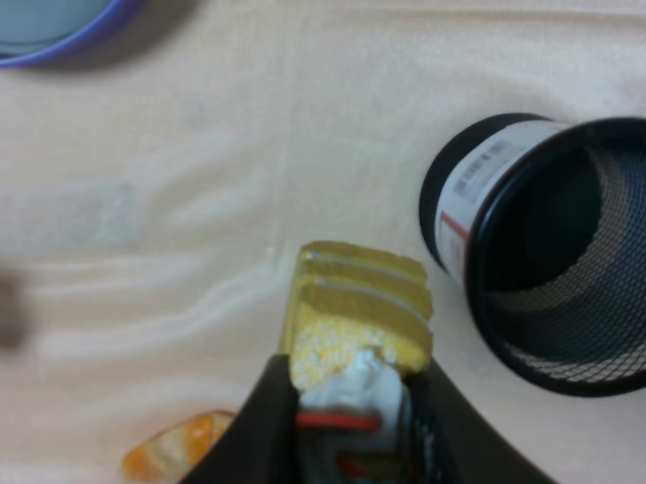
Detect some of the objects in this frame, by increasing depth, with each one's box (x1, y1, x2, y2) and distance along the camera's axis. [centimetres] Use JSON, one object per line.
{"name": "blue bowl", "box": [0, 0, 145, 69], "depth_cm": 22.8}
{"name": "gray blurry object", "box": [0, 0, 110, 55], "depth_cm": 25.2}
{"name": "black mesh pen holder", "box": [420, 114, 646, 396], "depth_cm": 28.3}
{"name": "orange and white object", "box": [121, 411, 234, 484], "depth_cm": 28.8}

